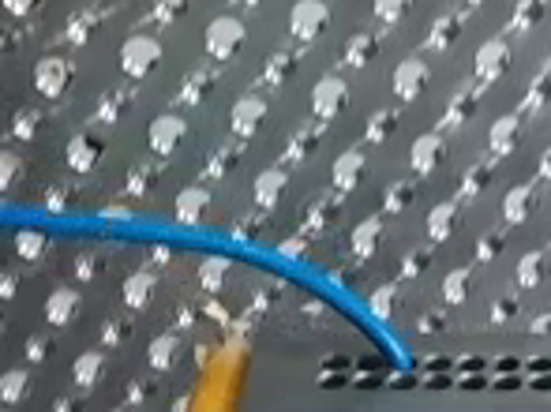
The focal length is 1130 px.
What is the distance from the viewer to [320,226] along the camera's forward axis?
0.287m

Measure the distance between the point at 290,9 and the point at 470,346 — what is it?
0.146 meters

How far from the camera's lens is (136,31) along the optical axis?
0.875 feet

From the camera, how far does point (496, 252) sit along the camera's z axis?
0.949 ft

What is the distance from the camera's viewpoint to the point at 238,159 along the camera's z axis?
0.280 m

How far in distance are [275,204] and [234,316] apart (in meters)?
0.035

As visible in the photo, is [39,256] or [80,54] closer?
[80,54]

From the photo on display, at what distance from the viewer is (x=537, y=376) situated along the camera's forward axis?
0.410 ft

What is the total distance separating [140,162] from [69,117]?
0.064 ft

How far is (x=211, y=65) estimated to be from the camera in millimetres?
269

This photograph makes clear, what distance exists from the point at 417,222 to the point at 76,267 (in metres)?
0.087

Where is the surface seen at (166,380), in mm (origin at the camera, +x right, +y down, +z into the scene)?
(-29, 47, 309)

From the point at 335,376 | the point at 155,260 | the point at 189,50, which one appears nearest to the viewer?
the point at 335,376

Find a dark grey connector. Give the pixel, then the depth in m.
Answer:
(432, 395), 0.123 m

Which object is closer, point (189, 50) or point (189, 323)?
point (189, 50)

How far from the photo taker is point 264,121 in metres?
0.275

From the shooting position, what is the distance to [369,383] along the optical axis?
128 millimetres

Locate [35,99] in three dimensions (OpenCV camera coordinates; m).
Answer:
(-0.055, -0.025, 0.275)

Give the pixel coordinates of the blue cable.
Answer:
(1,222)
